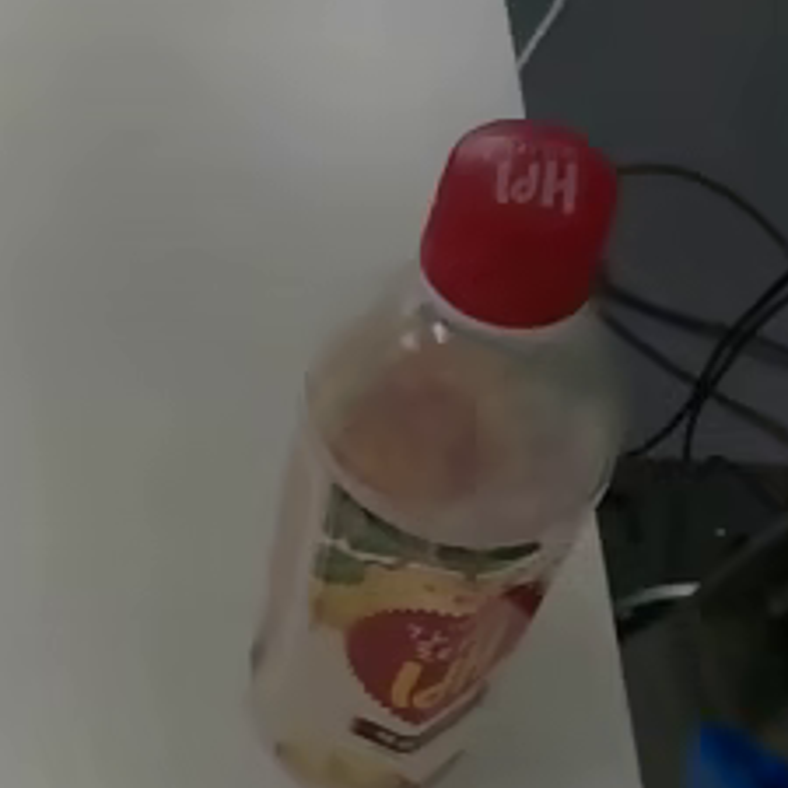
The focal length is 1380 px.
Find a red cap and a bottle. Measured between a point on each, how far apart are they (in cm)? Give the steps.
Red cap: at (520, 225), depth ≈ 23.0 cm
Bottle: at (432, 478), depth ≈ 26.5 cm
Offset in the image plane ≈ 4.5 cm
Depth offset = 26.5 - 23.0 = 3.5 cm
Total distance = √(offset in the image plane² + depth offset²) = √(4.5² + 3.5²) = 5.7 cm
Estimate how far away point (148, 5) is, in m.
0.60
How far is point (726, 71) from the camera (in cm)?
175.0
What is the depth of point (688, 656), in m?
0.78
